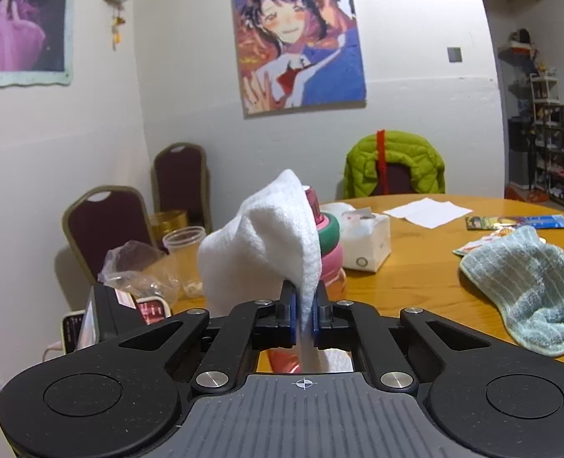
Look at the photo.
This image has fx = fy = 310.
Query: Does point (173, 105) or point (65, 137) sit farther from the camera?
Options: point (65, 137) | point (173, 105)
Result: point (173, 105)
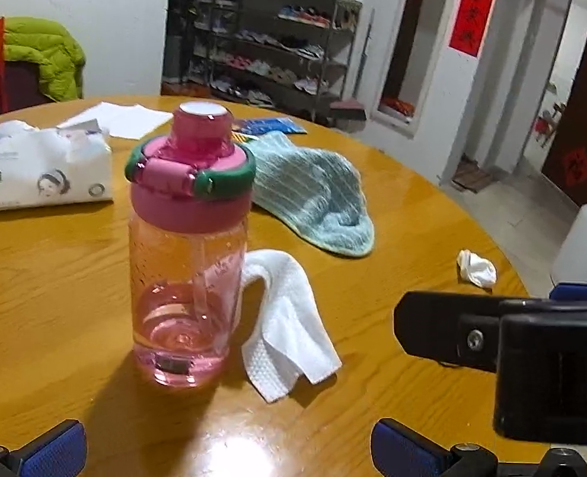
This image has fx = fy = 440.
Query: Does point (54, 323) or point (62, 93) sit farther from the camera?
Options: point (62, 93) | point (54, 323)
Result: point (62, 93)
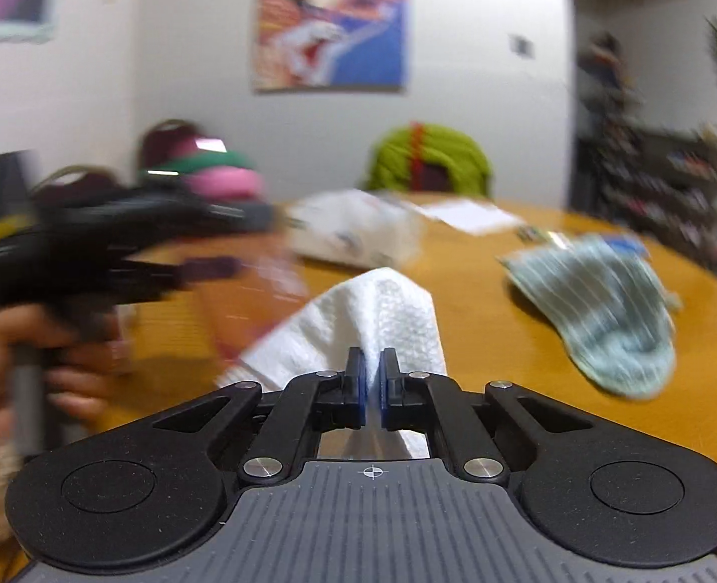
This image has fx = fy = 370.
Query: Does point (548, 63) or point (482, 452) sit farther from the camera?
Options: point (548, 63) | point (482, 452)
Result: point (548, 63)
